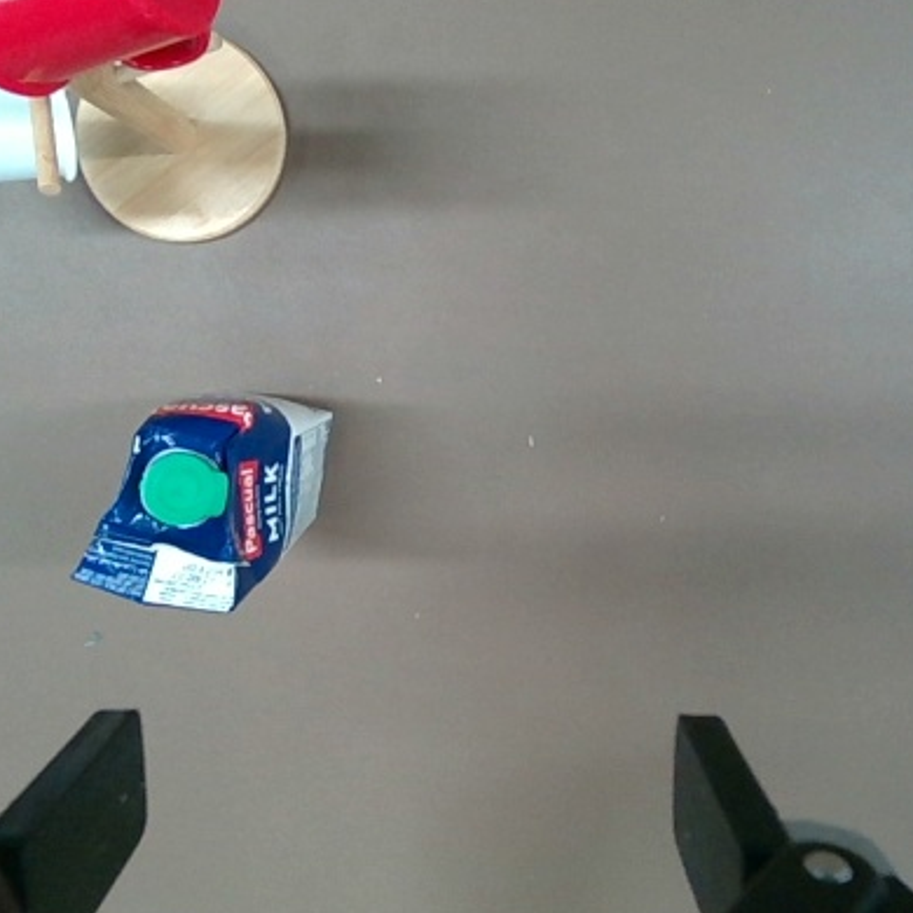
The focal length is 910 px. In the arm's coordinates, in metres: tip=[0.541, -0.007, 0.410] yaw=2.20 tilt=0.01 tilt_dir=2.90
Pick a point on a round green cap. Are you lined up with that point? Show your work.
Round green cap: pixel (186, 492)
Spot straight below the gripper: (444, 473)
Gap right in the picture ≈ -0.105 m
Gap up in the picture ≈ 0.019 m (measured parallel to the ground, though from here the point appears below the landing spot)
Picture right, in the arm's axes = (cos(yaw), sin(yaw)) = (cos(2.20), sin(2.20)) = (-0.589, 0.808)
Picture up, in the arm's axes = (-sin(yaw), cos(yaw)) = (-0.808, -0.589)
Move = gap right × picture right + gap up × picture up = -0.105 × (-0.589, 0.808) + 0.019 × (-0.808, -0.589) = (0.046, -0.096) m
Target = tip + move = (0.541, -0.007) + (0.046, -0.096) = (0.587, -0.103) m
Distance to move = √(0.046² + (-0.096)²) = 0.106 m
Lined up (within 0.02 m)? 0.106 ≥ 0.02, so no
